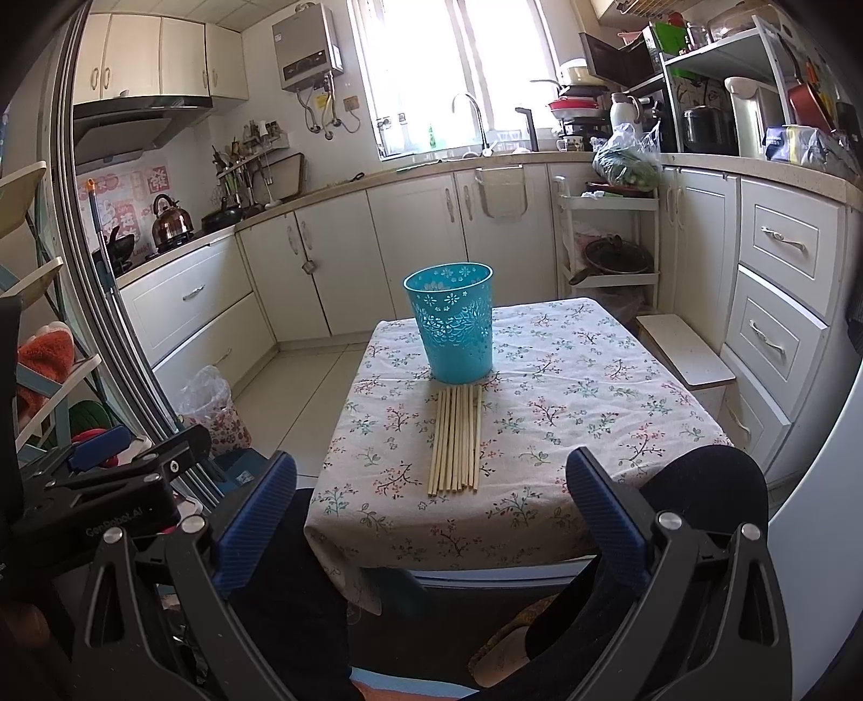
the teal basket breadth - 10.6 centimetres.
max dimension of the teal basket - 19.7 centimetres.
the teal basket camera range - 43.0 centimetres.
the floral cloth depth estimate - 46.5 centimetres.
